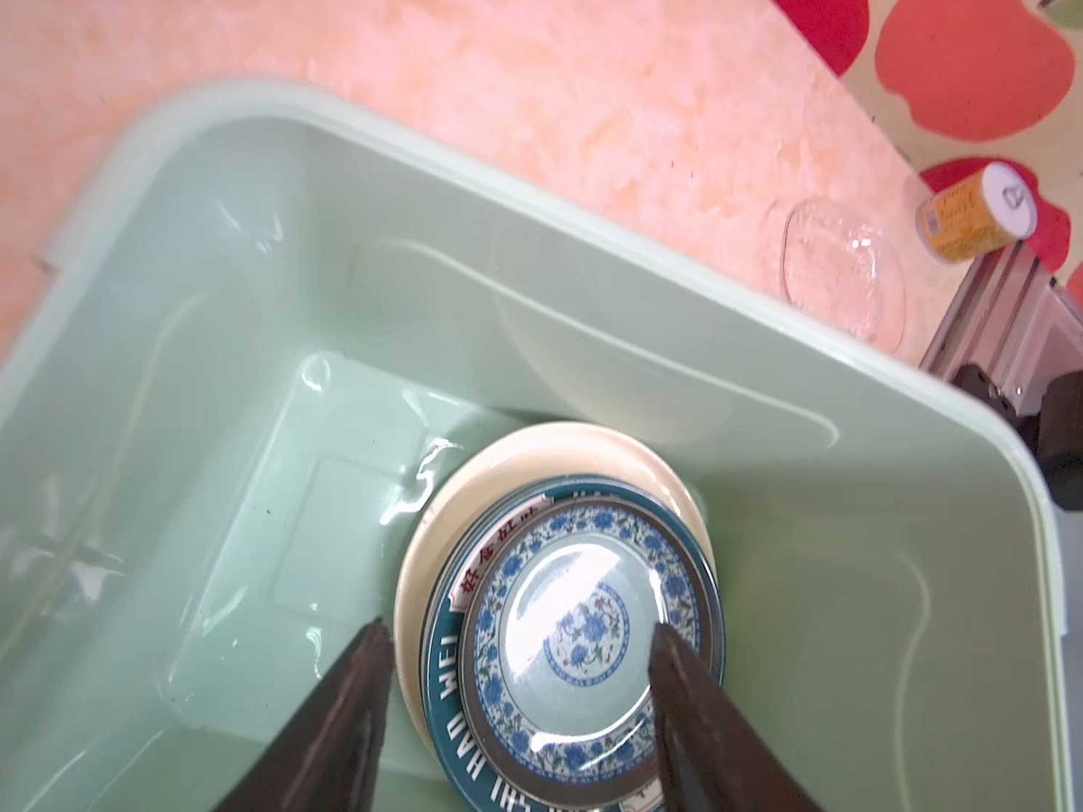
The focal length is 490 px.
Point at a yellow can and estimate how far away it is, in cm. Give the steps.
Pixel: (971, 216)
Edges: (957, 182), (995, 250)
Size in pixels = √((995 - 957)² + (250 - 182)²) = 78 px
Actual size ≈ 7.3 cm
Distance = focal length · actual size / size in pixels = 490 · 7.3 / 78 = 45.9 cm
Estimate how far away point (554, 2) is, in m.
0.442
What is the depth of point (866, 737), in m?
0.233
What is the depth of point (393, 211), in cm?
17.5
